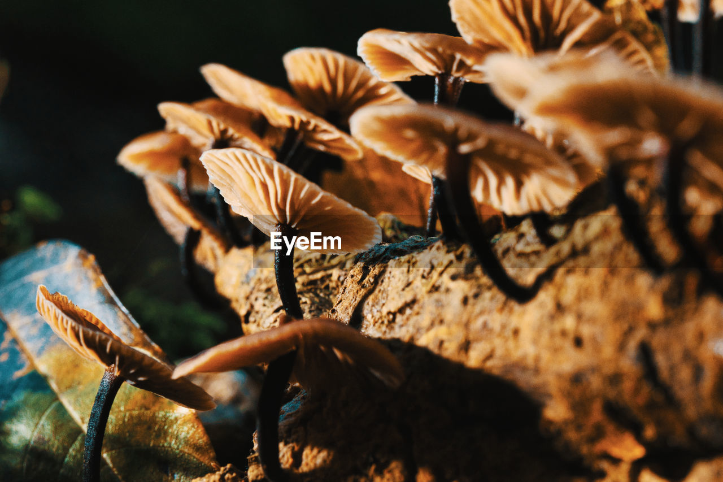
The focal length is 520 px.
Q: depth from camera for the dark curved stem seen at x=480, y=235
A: 6.0 centimeters
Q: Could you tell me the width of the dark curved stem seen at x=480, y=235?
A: 0.2 centimeters
